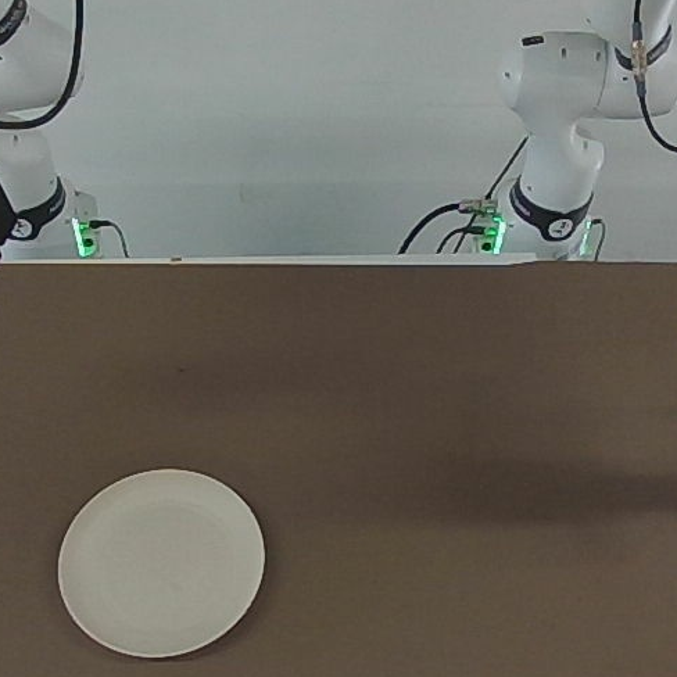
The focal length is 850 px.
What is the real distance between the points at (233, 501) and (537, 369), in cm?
45.4
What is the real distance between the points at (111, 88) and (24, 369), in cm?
82.1
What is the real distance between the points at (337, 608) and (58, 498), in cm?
35.5
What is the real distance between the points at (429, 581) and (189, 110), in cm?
119.6
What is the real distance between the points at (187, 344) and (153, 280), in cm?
13.4
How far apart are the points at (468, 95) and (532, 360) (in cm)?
83.8
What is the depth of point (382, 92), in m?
1.733
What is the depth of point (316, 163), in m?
1.859
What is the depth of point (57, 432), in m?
1.069
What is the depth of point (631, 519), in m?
1.002
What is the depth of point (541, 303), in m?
1.208
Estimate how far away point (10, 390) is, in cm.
110.5
